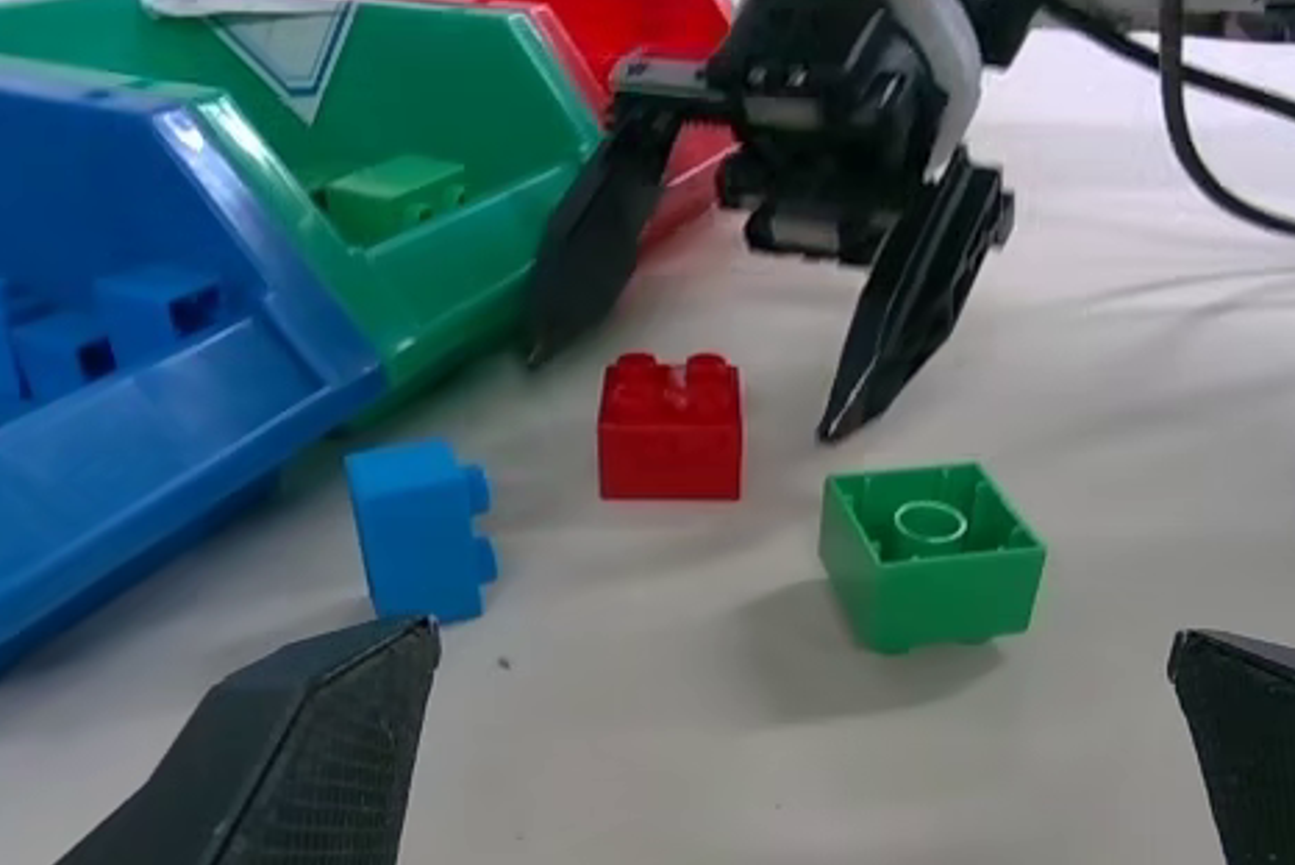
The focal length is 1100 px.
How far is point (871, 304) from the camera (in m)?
0.254
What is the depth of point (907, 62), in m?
0.245
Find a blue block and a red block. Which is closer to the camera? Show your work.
Blue block: pixel (418, 502), depth: about 19.8 cm
Red block: pixel (671, 418), depth: about 24.3 cm
Comparison: 19.8 < 24.3
Answer: blue block
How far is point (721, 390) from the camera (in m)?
0.246
